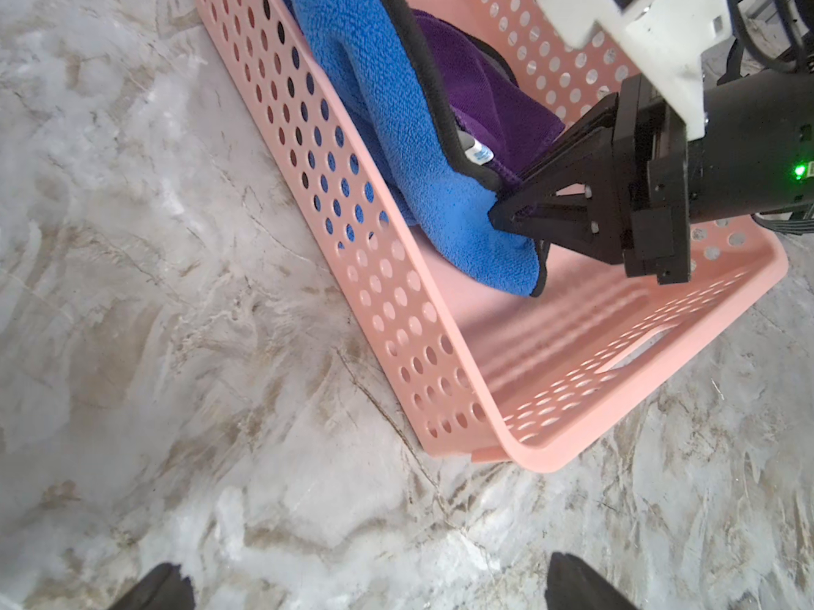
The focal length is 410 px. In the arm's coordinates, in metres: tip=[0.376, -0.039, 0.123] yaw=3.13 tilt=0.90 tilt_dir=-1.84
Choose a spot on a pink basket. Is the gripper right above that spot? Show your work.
Pink basket: at (517, 376)
Spot straight below the gripper: (298, 549)
Error right in the picture ≈ 0.132 m
Error up in the picture ≈ 0.092 m
Picture right, in the arm's axes = (cos(yaw), sin(yaw)) = (cos(3.13), sin(3.13)) = (-1.000, 0.012)
Picture up, in the arm's axes = (-sin(yaw), cos(yaw)) = (-0.012, -1.000)
Move = error right · picture right + error up · picture up = 0.132 · (-1.000, 0.012) + 0.092 · (-0.012, -1.000) = (-0.133, -0.090) m
New position = tip + move = (0.376, -0.039) + (-0.133, -0.090) = (0.243, -0.129) m
Length of the move = √((-0.133)² + (-0.090)²) = 0.161 m
Lined up (within 0.02 m)? 0.161 ≥ 0.02, so no
